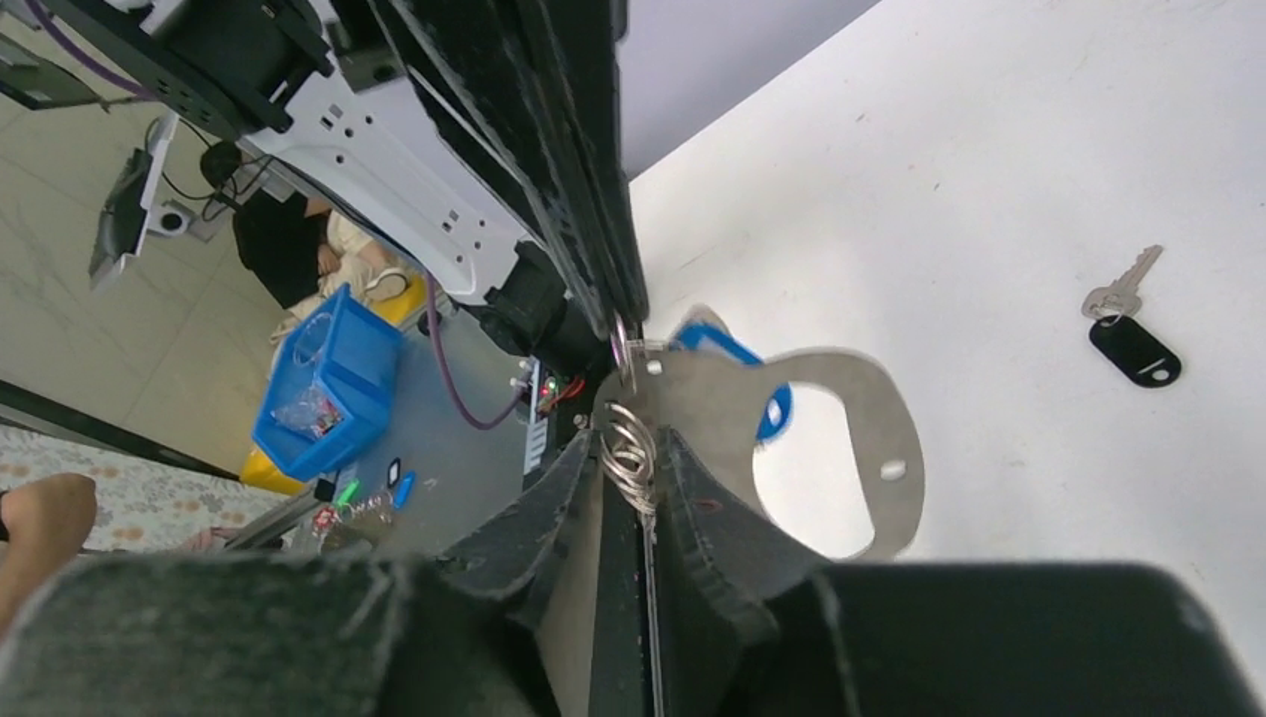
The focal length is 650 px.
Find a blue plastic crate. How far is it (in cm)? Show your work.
Location: (341, 351)
Edge pixels: (267, 453), (393, 327)
Span in pixels = sqrt((393 - 267)^2 + (453 - 327)^2) = 178 px
Actual span: about 24.3 cm
Depth = focal length * actual span / span in pixels = 650 * 24.3 / 178 = 88.7 cm
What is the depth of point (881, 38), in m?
0.615
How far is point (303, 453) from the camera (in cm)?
85.6
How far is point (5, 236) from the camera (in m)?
2.213
